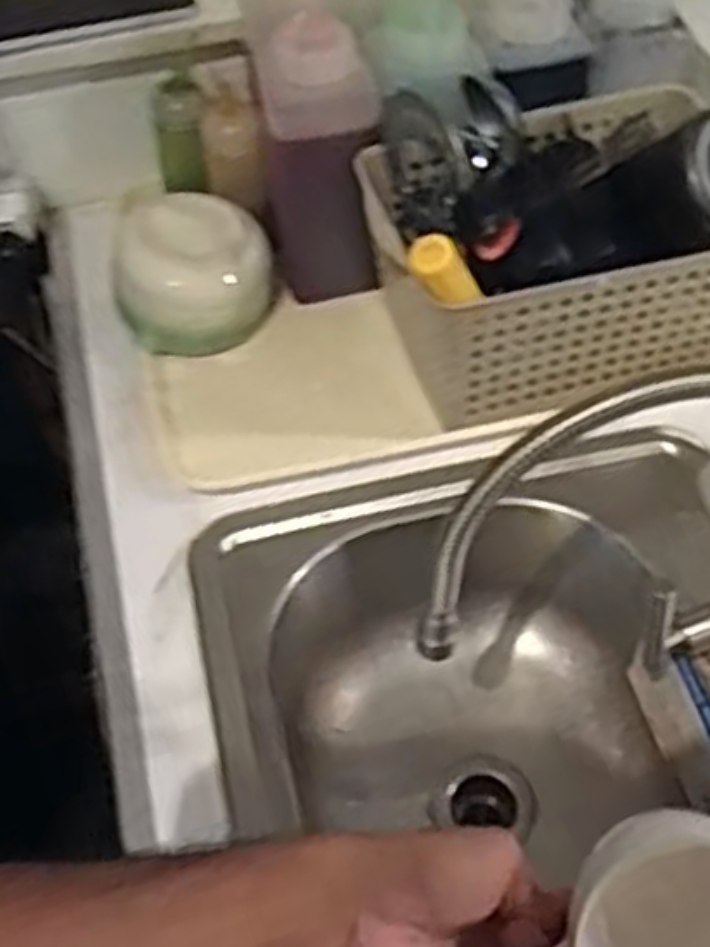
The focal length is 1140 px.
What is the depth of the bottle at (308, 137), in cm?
86.3
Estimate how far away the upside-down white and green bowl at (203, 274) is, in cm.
88.0
